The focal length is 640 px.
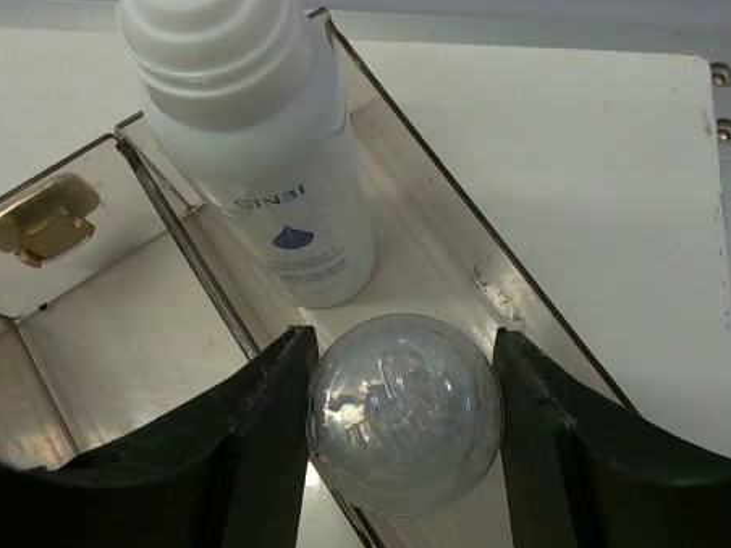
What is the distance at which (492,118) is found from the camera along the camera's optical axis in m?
0.265

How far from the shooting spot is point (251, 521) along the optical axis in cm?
9.2

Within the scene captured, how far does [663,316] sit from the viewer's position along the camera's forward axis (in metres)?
0.237

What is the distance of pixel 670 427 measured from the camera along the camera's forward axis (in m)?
0.226

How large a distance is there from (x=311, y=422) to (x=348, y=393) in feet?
0.042

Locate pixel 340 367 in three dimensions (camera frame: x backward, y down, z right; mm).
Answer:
(-117, 17, -4)

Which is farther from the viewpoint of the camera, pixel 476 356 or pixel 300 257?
pixel 300 257

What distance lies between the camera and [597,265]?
24.4cm

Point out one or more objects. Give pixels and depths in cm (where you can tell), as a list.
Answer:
- clear bottle [406,416]
- white bottle [256,110]: 12.0 cm

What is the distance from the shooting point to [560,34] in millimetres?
289

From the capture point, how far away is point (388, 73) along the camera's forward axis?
275 millimetres

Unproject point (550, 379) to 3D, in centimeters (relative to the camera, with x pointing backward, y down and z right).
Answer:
(-10.5, 1.8, 3.1)

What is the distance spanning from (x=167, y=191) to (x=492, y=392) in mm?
155

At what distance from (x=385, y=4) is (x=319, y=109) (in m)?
0.194

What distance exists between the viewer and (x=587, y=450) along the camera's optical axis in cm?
7.5

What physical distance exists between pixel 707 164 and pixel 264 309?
18.9cm

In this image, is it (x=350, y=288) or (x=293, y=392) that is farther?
(x=350, y=288)
